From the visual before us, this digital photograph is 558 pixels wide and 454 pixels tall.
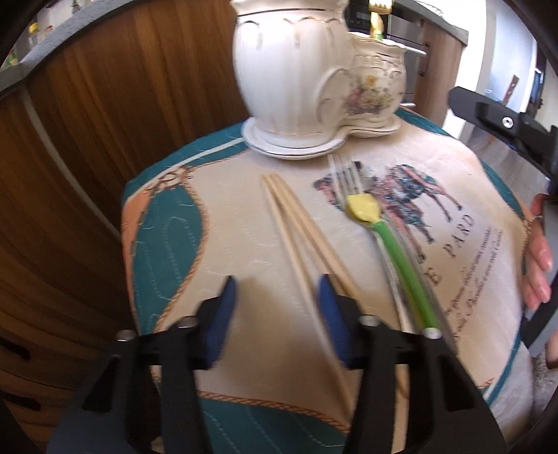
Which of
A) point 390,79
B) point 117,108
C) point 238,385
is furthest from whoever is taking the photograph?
point 117,108

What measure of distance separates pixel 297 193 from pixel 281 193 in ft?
0.04

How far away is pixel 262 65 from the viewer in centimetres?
11.2

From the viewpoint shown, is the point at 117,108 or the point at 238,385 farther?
the point at 117,108

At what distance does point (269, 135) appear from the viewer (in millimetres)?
173

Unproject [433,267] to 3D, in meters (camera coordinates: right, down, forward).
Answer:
(0.114, 0.027, 0.123)

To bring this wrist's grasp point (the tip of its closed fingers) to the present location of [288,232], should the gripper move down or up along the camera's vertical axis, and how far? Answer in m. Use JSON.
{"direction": "up", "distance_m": 0.033}

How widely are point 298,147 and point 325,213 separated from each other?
0.205 ft

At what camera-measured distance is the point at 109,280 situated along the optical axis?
1.161 feet

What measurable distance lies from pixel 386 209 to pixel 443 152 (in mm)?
154

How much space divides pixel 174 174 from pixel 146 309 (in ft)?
0.42

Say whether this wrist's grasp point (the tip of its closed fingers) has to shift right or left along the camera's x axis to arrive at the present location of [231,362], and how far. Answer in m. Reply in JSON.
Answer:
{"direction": "left", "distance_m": 0.025}

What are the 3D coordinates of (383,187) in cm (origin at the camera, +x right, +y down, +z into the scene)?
(9.4, -3.7, 17.1)

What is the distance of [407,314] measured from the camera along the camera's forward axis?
4.25 inches

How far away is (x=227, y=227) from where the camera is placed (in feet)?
0.50

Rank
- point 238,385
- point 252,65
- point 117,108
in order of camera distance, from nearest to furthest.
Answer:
point 238,385 < point 252,65 < point 117,108

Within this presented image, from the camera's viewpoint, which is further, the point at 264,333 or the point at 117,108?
the point at 117,108

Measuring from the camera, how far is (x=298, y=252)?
14.0cm

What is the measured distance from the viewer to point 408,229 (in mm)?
143

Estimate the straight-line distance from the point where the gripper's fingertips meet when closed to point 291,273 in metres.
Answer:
0.01

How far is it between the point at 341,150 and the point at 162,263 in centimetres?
18.9

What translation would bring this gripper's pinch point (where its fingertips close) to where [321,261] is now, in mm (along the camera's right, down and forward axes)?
(29, -14, 4)

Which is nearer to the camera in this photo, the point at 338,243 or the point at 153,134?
the point at 338,243

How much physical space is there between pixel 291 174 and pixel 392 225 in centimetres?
9.5

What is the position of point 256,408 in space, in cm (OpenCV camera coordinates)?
(-1.0, 9.5, 8.4)

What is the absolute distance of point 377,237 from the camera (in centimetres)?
14.1

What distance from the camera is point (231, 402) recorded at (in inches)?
3.38
